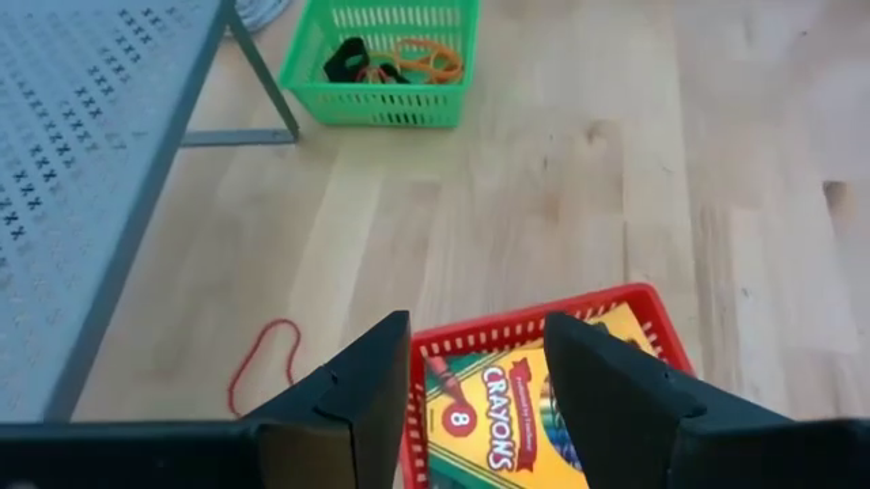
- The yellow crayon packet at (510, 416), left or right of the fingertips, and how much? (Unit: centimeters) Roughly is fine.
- From here, 3 cm right.
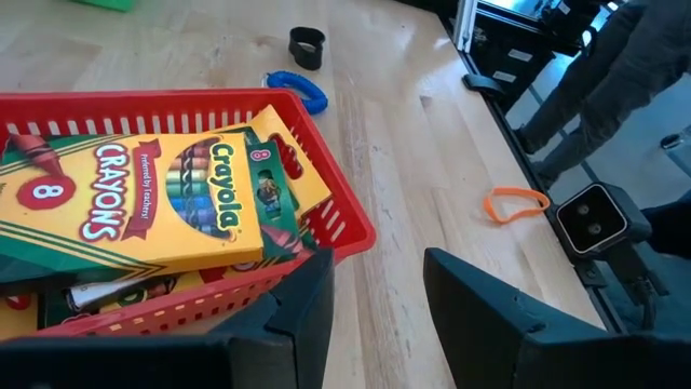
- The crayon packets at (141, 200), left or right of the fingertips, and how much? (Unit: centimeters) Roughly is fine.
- From here, 10 cm left.
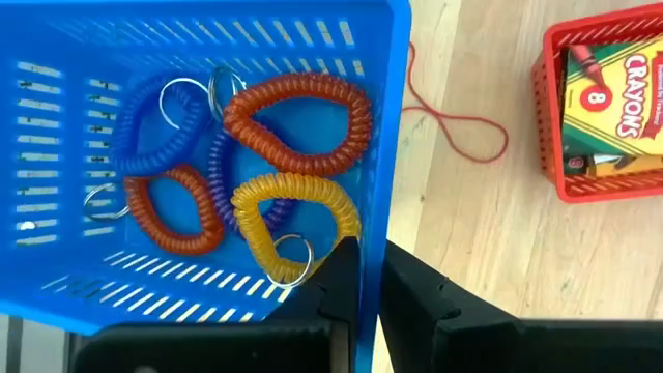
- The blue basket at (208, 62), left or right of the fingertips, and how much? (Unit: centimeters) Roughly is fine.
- From here, 9 cm left.
